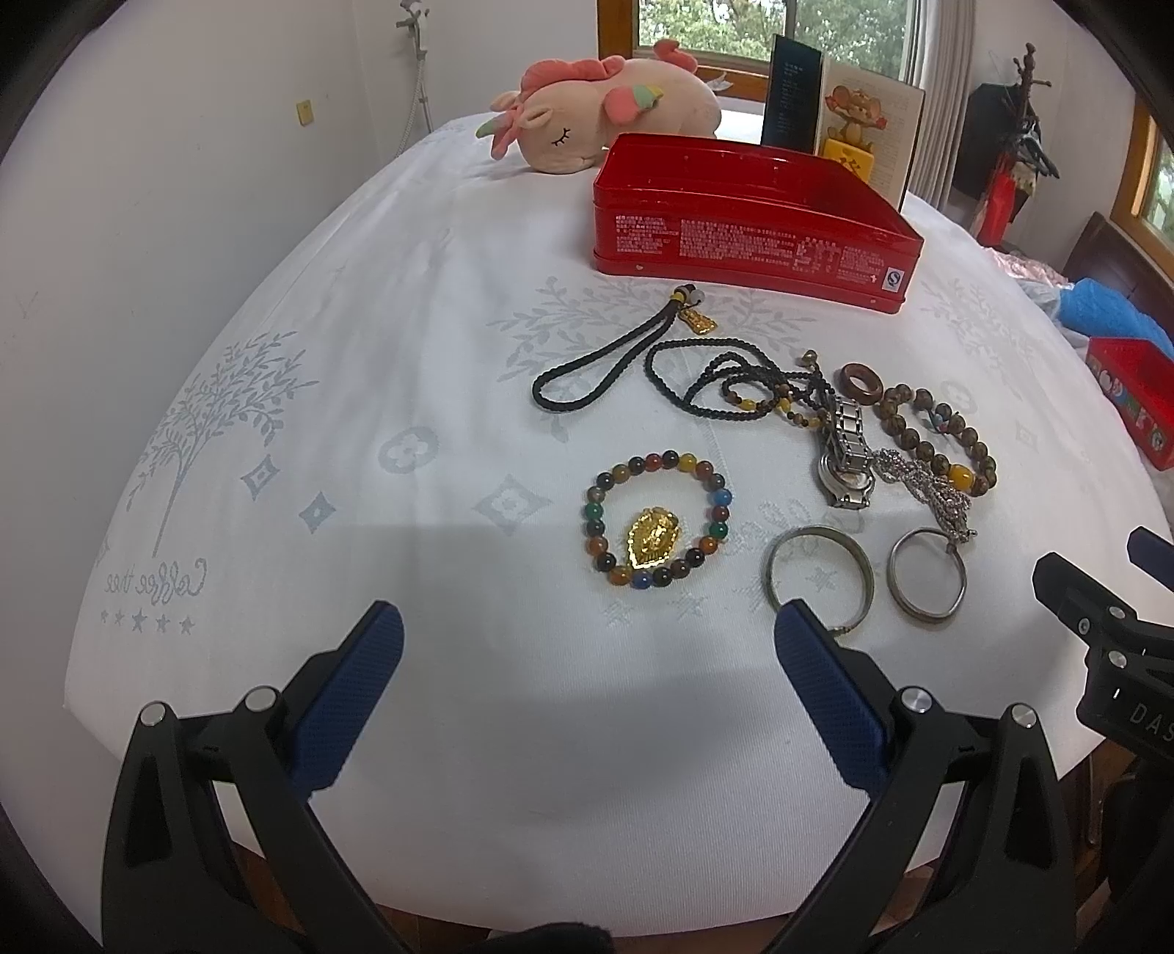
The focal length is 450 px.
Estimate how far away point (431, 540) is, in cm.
18.7
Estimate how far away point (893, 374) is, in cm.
23.6
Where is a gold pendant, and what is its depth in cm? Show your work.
Location: (654, 534)
Opposite edges: (654, 507), (654, 564)
Span in pixels = 564 - 507 = 57 px
True span ~ 2.3 cm
Distance from the camera = focal length * true span / span in pixels = 450 * 2.3 / 57 = 18.2 cm
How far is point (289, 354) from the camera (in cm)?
28.6
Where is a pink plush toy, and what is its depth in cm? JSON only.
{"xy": [569, 111], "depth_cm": 38.2}
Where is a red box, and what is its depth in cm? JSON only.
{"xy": [682, 207], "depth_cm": 25.0}
